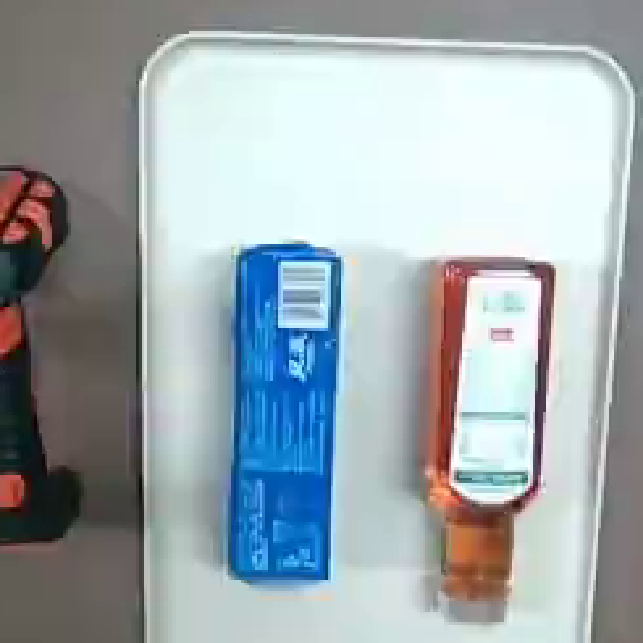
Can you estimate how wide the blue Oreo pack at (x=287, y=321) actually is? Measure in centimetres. roughly 5.1 centimetres
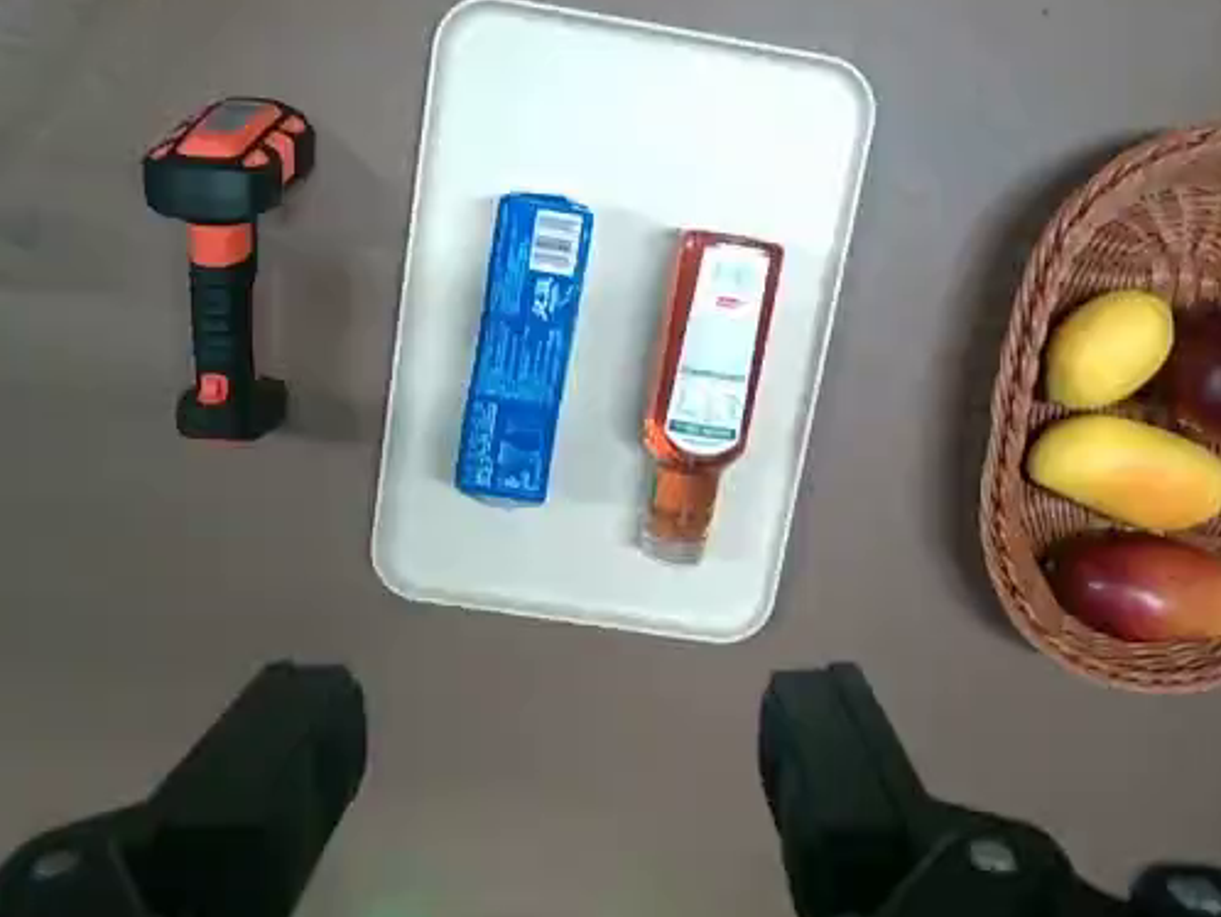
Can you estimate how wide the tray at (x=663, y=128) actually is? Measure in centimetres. roughly 26.5 centimetres
